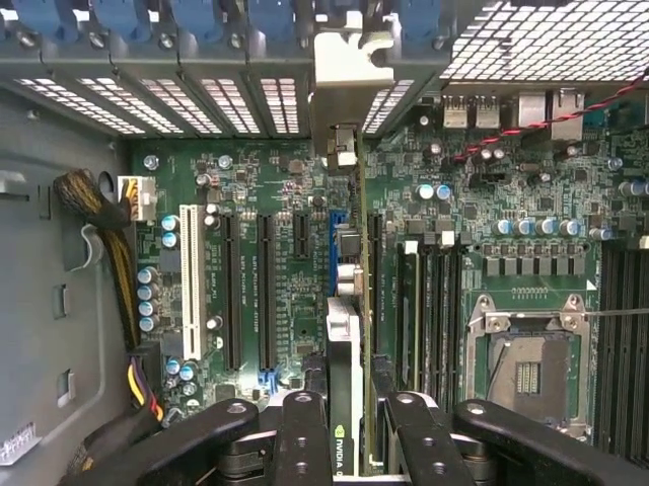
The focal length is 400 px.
What depth would a depth sensor at the camera report for the motherboard seen at 254,265, in centimetres? Just the number.
23.0
Distance from camera: which is greater, pixel 134,26 or pixel 476,24?
pixel 476,24
Measure how much further back pixel 149,205 is relative to the gpu seen at 343,376. (in centimetres) Just the number.
8.3
